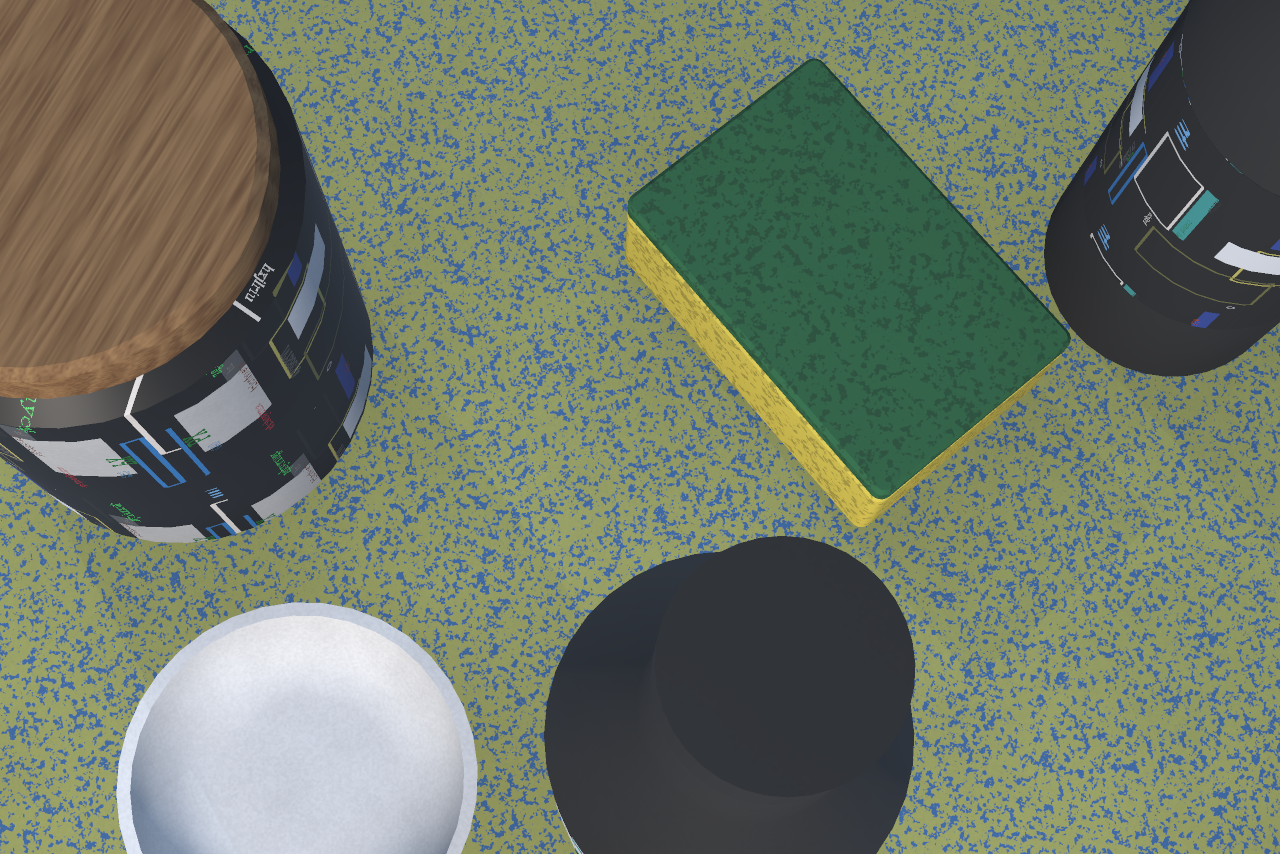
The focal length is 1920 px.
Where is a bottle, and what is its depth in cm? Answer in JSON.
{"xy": [736, 708], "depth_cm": 21.9}
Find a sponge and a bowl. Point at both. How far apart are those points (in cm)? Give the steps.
Sponge: pixel (839, 290), depth ≈ 43.3 cm
Bowl: pixel (298, 743), depth ≈ 44.1 cm
Difference in the image plane ≈ 16.1 cm
Depth difference = 44.1 − 43.3 = 0.8 cm
Total distance = √(difference in the image plane² + depth difference²) = √(16.1² + 0.8²) = 16.1 cm
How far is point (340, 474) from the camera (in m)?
0.46
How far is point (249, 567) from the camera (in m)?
0.45
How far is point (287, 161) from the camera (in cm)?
35.1
